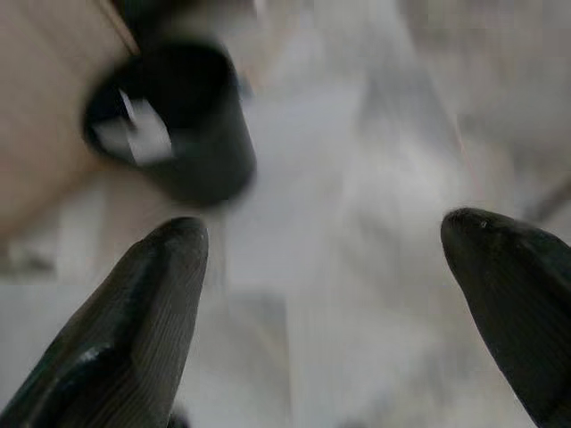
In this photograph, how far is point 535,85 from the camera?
838 millimetres

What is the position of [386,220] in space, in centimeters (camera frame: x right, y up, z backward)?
(21.8, -2.6, -77.2)

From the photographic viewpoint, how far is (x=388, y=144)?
2.748ft

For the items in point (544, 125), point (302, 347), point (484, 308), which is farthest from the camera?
point (544, 125)

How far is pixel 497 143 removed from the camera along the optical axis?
81.6 cm

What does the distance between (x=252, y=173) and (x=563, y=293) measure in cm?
77.4

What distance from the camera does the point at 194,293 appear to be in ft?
0.29

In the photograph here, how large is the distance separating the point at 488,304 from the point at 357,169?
2.502ft

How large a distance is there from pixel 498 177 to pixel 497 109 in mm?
167

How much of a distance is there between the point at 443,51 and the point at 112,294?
40.33 inches

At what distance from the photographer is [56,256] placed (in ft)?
2.89

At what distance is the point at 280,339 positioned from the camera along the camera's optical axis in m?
0.70

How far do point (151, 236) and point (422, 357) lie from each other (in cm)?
67.2

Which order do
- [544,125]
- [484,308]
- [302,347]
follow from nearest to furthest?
[484,308] → [302,347] → [544,125]

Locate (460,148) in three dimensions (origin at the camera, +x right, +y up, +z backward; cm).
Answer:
(39.9, 13.6, -81.7)

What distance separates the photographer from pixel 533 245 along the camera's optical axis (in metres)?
0.07

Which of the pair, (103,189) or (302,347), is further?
(103,189)

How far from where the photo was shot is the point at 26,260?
2.928 feet

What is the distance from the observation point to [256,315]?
2.407ft

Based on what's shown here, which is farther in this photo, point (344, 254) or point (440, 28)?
point (440, 28)

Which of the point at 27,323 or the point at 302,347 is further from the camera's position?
the point at 27,323

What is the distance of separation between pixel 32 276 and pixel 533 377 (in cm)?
104.4

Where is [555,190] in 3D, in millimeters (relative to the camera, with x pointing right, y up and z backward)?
(588, 39, -783)
